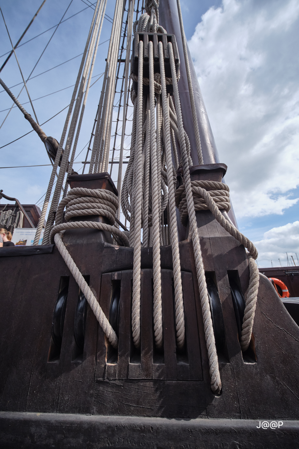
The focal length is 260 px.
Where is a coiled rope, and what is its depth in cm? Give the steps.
Location: (214, 206)
Edge pixels: (201, 181), (248, 345)
Size in the image = √((248 - 201)² + (345 - 181)²) = 171 px
True size ≈ 80.9 cm
Depth = focal length × true size / size in the image = 260 × 80.9 / 171 = 123.0 cm
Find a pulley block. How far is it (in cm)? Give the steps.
Location: (216, 315)
Edge pixels: (210, 278), (221, 350)
Size in the image = √((221 - 210)² + (350 - 278)²) = 73 px
True size ≈ 29.8 cm
Depth = focal length × true size / size in the image = 260 × 29.8 / 73 = 106.1 cm
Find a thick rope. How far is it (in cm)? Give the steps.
Location: (195, 244)
Edge pixels: (168, 45), (217, 390)
Size in the image = √((217 - 168)² + (390 - 45)²) = 348 px
True size ≈ 143.0 cm
Depth = focal length × true size / size in the image = 260 × 143.0 / 348 = 106.8 cm
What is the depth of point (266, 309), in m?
1.065
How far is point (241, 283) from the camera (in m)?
1.104
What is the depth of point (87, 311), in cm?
110.2
